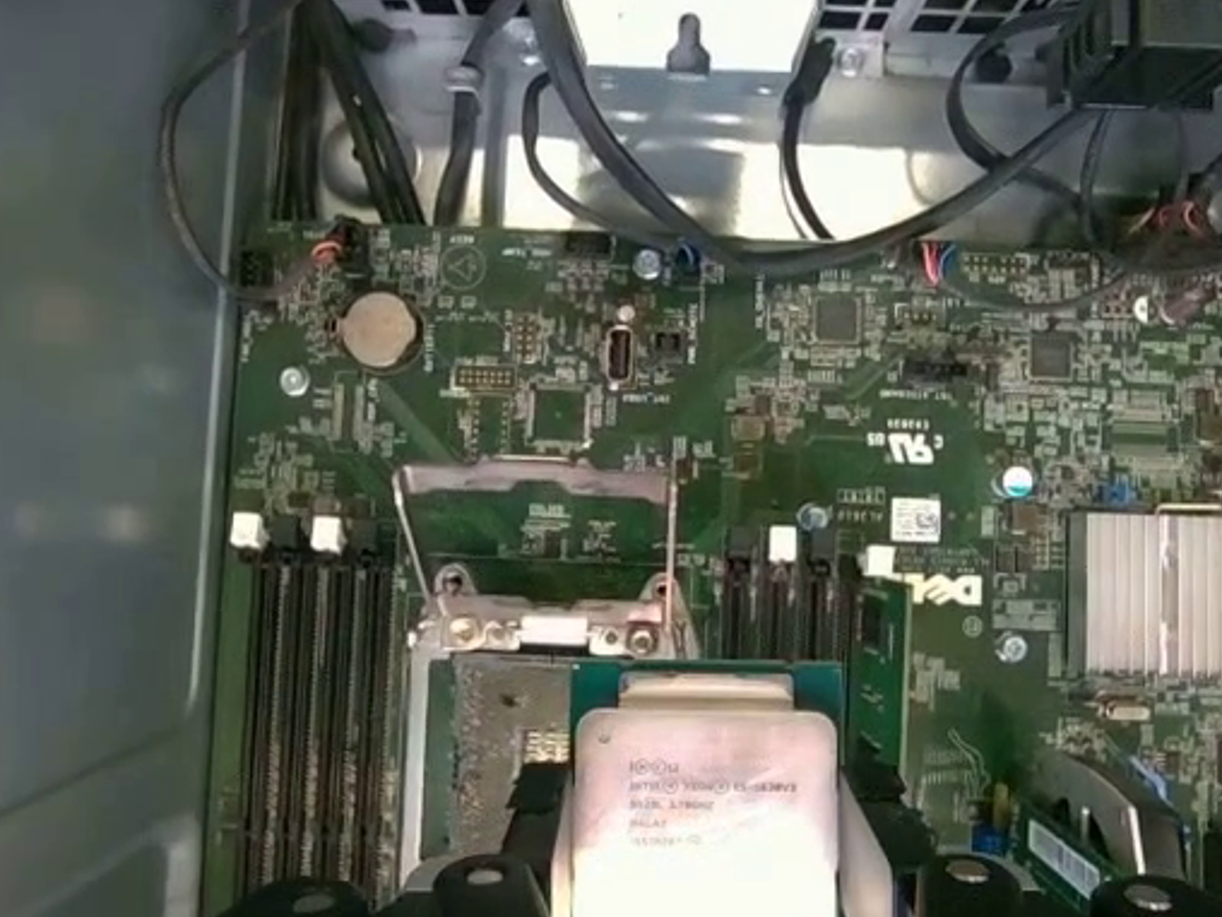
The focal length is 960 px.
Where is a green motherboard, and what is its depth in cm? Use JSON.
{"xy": [879, 412], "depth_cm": 25.6}
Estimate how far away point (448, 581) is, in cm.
25.3
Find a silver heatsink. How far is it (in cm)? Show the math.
Location: (1163, 586)
Edges: (1163, 516), (1163, 675)
Apparent size = 675 - 516 = 159 px
Real size ≈ 4.0 cm
Depth = focal length × real size / apparent size = 960 × 4.0 / 159 = 24.2 cm
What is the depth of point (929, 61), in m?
0.280
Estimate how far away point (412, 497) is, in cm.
25.5
